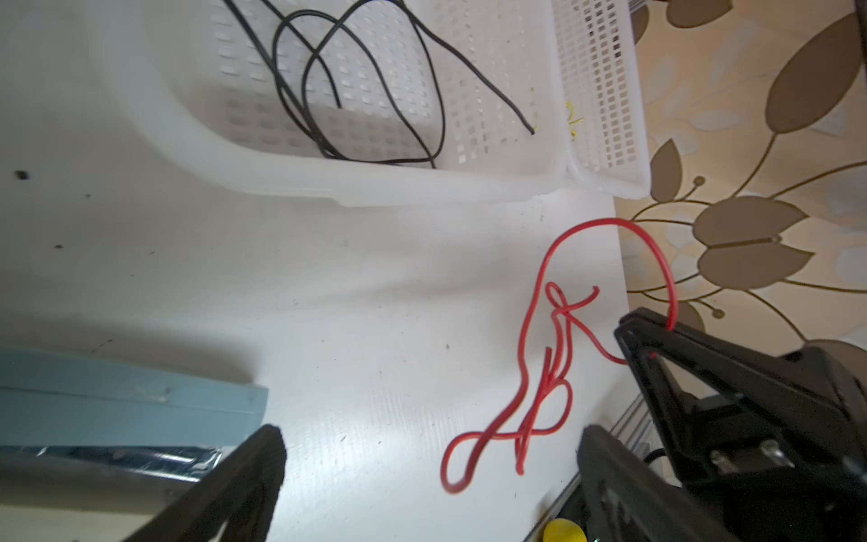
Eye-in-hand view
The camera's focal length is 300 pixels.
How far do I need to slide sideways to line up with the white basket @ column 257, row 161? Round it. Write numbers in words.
left: six centimetres
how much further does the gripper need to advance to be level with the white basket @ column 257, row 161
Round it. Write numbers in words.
five centimetres
